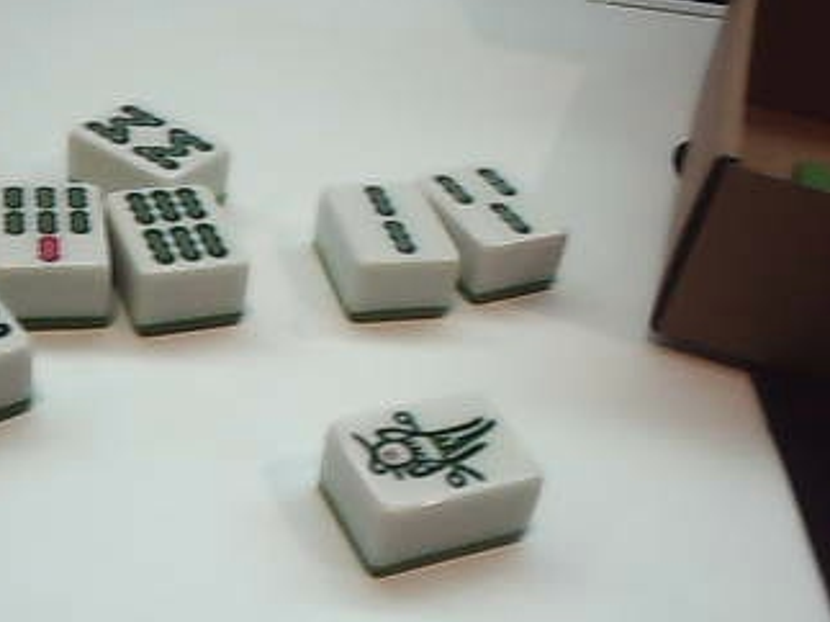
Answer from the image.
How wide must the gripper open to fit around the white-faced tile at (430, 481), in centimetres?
Looks like 4.8 centimetres.

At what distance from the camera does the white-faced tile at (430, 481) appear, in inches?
10.4 inches or so.

